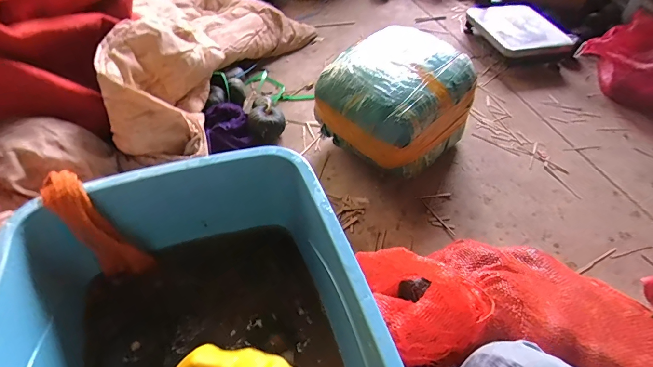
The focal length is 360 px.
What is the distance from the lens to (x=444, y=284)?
545 millimetres

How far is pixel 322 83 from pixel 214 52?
1.166 ft

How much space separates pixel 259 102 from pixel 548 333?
93.2cm

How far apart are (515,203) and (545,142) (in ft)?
0.89

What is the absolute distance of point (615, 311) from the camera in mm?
652

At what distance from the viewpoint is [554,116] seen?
1.18m

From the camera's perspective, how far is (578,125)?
3.717 ft

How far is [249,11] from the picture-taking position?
4.375 feet

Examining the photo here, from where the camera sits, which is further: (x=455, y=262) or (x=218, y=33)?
(x=218, y=33)

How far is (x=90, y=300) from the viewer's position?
60.2 centimetres

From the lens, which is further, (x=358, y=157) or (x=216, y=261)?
(x=358, y=157)

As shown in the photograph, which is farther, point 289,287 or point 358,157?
point 358,157

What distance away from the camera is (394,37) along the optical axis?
3.200 feet

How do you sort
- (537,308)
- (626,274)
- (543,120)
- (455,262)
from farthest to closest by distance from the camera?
(543,120), (626,274), (455,262), (537,308)

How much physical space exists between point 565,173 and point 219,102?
3.328 ft

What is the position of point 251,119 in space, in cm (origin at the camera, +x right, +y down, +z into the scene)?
(-21.5, -18.2, 103.7)

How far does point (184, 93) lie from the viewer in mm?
990

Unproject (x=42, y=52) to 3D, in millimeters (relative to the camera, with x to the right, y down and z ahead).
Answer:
(-544, -251, 699)

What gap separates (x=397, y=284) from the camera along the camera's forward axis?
75.6 cm

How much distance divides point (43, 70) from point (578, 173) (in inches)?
51.98

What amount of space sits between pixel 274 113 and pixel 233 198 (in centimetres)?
45.7

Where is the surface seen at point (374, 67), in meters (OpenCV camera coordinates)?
(0.117, -0.283, 0.886)

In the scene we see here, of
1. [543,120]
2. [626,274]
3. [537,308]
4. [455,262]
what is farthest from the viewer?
[543,120]
